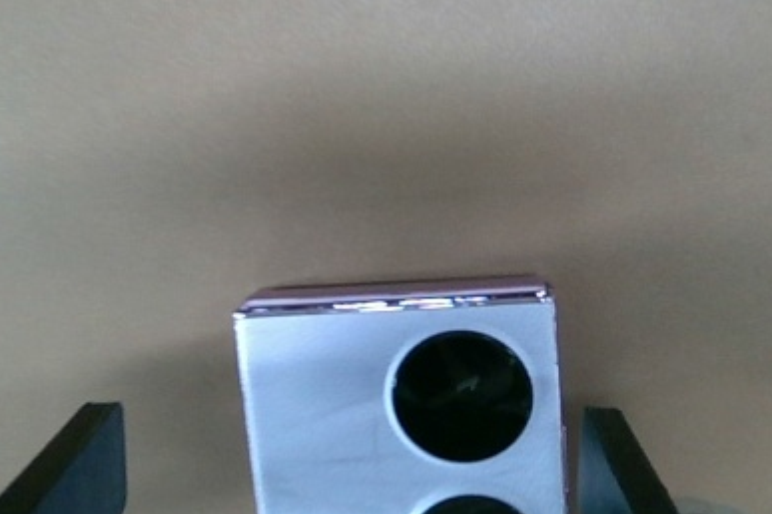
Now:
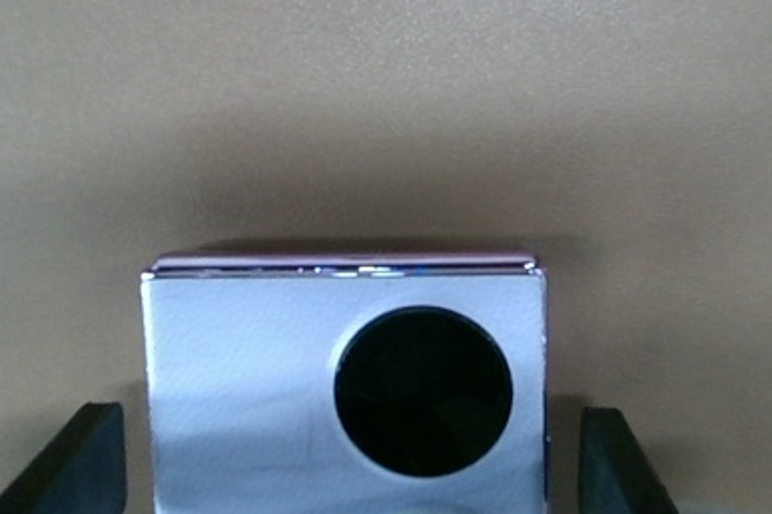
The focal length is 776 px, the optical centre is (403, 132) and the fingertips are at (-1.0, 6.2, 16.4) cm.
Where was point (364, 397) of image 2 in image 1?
[415, 401]
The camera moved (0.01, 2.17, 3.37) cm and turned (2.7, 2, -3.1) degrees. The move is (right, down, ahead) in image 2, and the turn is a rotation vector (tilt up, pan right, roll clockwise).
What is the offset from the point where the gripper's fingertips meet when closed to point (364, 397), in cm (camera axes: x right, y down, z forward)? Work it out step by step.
Match in image 1: (415, 401)
Lens distortion: small
With the camera's turn undone = (415, 401) rotated by (-2.7, -2, 3.1) degrees = (372, 442)
Disparity in y = 442 − 397 = 45 px
Pixels from centre = 442 − 132 = 310 px
Depth = (focal length × move down − pixels from centre × move ahead) / disparity = (776 × 2.17 − 310 × 3.37) / 45 = (1683.92 − 1044.7) / 45 = 639.22 / 45 = 14.2 cm
Right of the camera = (x − centre x) × depth / focal length = (364 − 403) × 14.2 / 776 = -0.7 cm
Down from the camera = (y − centre y) × depth / focal length = (397 − 132) × 14.2 / 776 = 4.8 cm
From the fingertips = (right, down, depth) − fingertips = (-0.7, 4.8, 14.2) − (-1.0, 6.2, 16.4) = (0.3, -1.4, -2.2) cm
Between the fingers? maybe
